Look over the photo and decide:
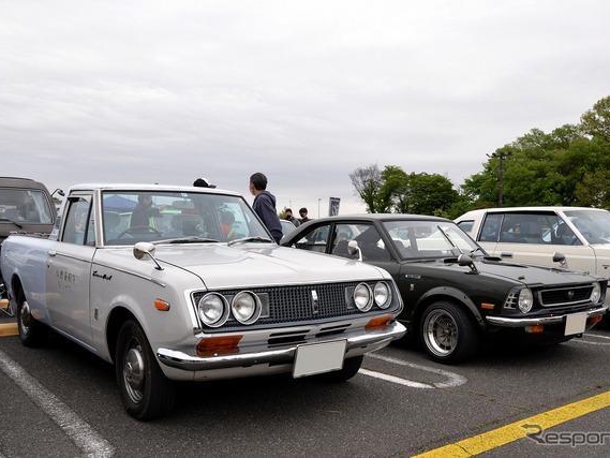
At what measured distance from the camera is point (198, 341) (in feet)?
10.3

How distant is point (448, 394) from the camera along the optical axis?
4.33 m

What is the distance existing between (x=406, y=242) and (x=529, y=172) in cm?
5579

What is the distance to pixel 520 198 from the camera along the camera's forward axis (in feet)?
188

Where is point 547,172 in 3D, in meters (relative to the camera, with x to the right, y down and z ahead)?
(24.86, -5.83, 56.69)

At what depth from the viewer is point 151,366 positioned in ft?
11.3

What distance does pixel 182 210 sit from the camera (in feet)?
15.4

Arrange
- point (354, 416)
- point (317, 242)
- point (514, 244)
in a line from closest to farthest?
1. point (354, 416)
2. point (317, 242)
3. point (514, 244)

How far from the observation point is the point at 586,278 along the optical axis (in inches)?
219

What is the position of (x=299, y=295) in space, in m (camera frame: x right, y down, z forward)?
(-0.03, 0.42, 3.54)

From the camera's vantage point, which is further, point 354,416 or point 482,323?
point 482,323

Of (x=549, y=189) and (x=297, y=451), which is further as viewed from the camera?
(x=549, y=189)

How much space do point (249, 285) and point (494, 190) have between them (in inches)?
2519

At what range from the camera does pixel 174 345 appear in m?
3.21

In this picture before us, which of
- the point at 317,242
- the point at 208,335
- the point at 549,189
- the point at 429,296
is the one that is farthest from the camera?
the point at 549,189

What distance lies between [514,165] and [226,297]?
6132 cm

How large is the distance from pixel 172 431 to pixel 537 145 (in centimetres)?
6912

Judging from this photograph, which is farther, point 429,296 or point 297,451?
point 429,296

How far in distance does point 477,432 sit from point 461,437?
5.7 inches

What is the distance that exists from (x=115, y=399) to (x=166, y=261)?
1.22m

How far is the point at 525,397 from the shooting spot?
427 centimetres

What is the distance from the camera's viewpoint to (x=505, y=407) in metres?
4.03

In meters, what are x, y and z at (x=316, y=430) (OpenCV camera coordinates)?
(0.07, 1.28, 3.52)
